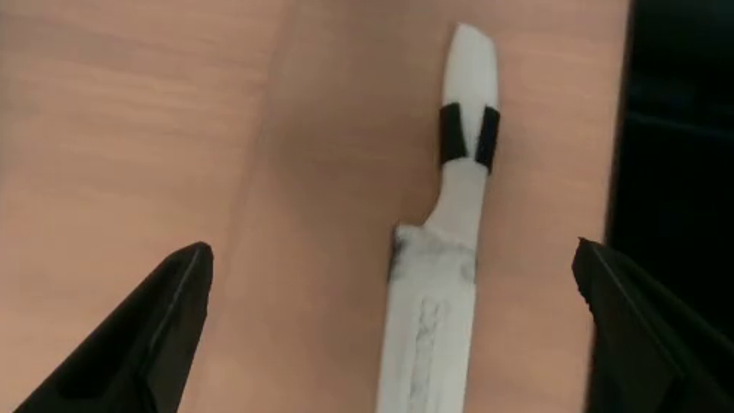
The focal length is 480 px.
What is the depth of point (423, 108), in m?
0.285
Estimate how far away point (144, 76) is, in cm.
28.8
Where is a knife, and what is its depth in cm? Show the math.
Pixel: (435, 348)
Endpoints: (389, 269), (476, 280)
Size in pixels = √((476 − 389)² + (280 − 269)²) = 88 px
True size ≈ 4.5 cm
Depth = focal length × true size ÷ size in pixels = 480 × 4.5 ÷ 88 = 24.5 cm
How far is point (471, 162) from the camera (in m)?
0.259
